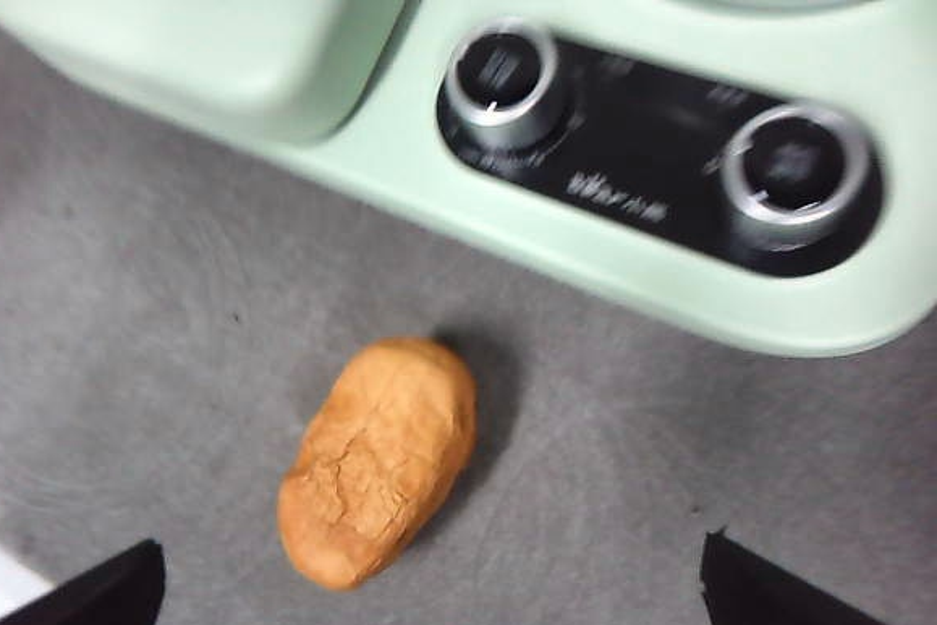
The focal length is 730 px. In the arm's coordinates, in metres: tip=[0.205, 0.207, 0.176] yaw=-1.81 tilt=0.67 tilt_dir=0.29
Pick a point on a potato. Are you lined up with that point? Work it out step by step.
Potato: pixel (389, 441)
Spot straight below the gripper: (587, 545)
Error right in the picture ~ -0.056 m
Error up in the picture ~ 0.034 m
Picture right, in the arm's axes = (cos(yaw), sin(yaw)) = (cos(-1.81), sin(-1.81)) = (-0.237, -0.972)
Picture up, in the arm's axes = (-sin(yaw), cos(yaw)) = (0.972, -0.237)
Move = error right * picture right + error up * picture up = -0.056 * (-0.237, -0.972) + 0.034 * (0.972, -0.237) = (0.046, 0.046) m
Target = tip + move = (0.205, 0.207) + (0.046, 0.046) = (0.251, 0.253) m
Length of the move = sqrt(0.046**2 + 0.046**2) = 0.065 m
Lined up (within 0.02 m)? 0.065 >= 0.02, so no
